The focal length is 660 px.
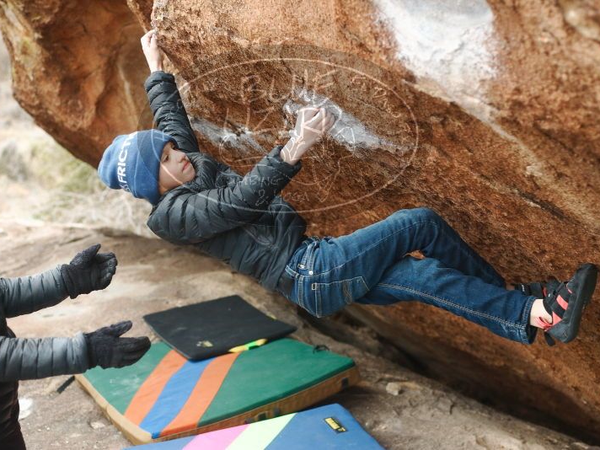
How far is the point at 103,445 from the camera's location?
9.23ft

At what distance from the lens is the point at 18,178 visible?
9799mm

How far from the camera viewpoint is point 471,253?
2.37 metres

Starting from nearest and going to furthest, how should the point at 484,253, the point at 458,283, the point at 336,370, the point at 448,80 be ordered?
the point at 448,80 < the point at 458,283 < the point at 484,253 < the point at 336,370

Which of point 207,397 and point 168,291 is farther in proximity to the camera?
point 168,291

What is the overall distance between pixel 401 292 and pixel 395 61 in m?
0.82

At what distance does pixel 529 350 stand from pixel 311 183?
4.39 ft

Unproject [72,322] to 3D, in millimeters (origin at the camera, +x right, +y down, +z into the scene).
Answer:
(-1369, 585, 3949)

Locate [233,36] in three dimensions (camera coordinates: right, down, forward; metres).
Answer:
(-0.23, -0.67, 2.34)

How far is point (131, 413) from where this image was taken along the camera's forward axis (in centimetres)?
285

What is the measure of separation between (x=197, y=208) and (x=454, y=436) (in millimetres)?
1530

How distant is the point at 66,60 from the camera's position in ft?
13.3

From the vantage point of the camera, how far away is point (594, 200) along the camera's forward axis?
1.93 meters

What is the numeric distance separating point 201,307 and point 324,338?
759mm

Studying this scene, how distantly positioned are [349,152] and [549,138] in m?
0.90

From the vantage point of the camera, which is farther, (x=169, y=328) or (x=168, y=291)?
(x=168, y=291)

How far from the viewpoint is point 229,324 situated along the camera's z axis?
371 centimetres

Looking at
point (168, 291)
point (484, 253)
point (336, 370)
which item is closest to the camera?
point (484, 253)

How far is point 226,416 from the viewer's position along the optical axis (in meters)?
2.77

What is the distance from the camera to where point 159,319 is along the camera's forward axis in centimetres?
380

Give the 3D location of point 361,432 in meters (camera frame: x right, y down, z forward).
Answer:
(0.23, 0.79, 2.51)

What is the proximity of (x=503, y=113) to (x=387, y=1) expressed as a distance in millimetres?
445

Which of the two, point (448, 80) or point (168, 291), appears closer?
point (448, 80)
